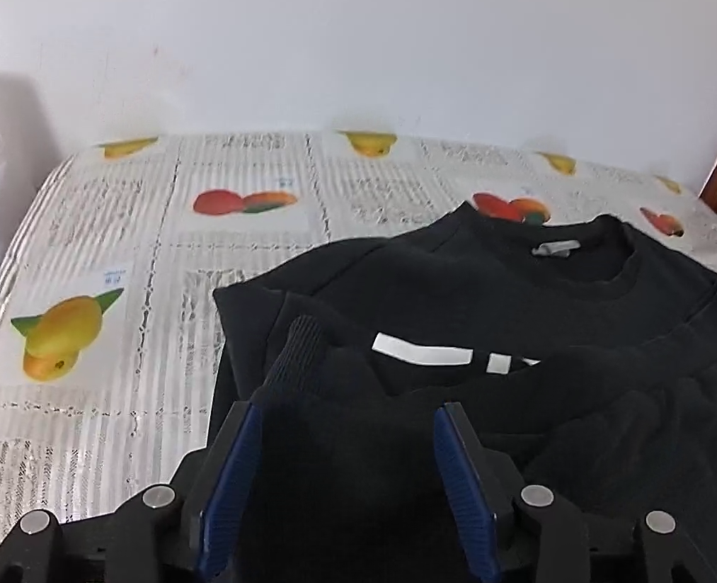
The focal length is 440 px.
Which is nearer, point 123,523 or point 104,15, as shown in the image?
point 123,523

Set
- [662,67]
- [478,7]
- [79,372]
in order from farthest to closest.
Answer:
[662,67], [478,7], [79,372]

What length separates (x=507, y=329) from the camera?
0.830 ft

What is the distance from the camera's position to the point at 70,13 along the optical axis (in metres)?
0.266

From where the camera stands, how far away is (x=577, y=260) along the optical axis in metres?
0.324

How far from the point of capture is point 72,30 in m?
0.279

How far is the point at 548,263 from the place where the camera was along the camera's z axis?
12.24 inches

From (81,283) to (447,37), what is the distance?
37.5 cm

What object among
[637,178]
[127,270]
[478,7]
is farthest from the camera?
[637,178]

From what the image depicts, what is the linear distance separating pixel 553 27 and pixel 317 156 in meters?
0.283

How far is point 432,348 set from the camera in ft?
0.754

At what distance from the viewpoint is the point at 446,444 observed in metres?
0.100

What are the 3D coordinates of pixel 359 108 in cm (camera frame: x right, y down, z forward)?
(0.1, -18.2, 40.7)

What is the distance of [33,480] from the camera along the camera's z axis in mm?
156

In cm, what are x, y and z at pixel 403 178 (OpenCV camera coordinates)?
(4.0, -10.1, 37.9)

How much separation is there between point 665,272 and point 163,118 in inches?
19.69

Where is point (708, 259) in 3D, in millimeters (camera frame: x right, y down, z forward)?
(427, -40, 402)

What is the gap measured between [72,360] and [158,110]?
0.883 ft

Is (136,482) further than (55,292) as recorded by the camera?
No

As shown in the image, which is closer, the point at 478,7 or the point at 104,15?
the point at 104,15

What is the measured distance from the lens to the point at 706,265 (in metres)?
0.389

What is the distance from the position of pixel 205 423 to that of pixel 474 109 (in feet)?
1.307
